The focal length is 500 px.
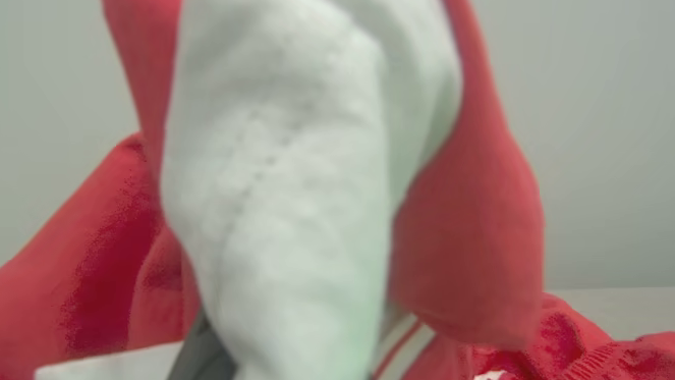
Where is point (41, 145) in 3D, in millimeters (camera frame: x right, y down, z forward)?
(-371, -58, 590)

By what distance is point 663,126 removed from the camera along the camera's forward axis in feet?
2.958

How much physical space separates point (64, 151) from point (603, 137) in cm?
82.0

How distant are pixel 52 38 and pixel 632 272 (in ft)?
3.492

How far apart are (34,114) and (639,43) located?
2.857 ft

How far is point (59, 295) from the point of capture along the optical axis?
102 millimetres

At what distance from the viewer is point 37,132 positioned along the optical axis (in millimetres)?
583

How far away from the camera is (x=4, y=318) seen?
9.9 cm

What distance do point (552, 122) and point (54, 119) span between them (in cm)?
71.9

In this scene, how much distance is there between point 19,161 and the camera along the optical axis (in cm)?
58.7

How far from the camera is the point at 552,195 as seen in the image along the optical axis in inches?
34.35

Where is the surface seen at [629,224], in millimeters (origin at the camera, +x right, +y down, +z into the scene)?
(527, 65, 965)

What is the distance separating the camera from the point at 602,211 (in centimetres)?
93.1

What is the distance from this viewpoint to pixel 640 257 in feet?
3.311

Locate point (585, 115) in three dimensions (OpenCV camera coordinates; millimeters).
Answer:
(385, -115, 841)

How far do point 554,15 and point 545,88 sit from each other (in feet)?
0.333

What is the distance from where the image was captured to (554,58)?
0.786 metres
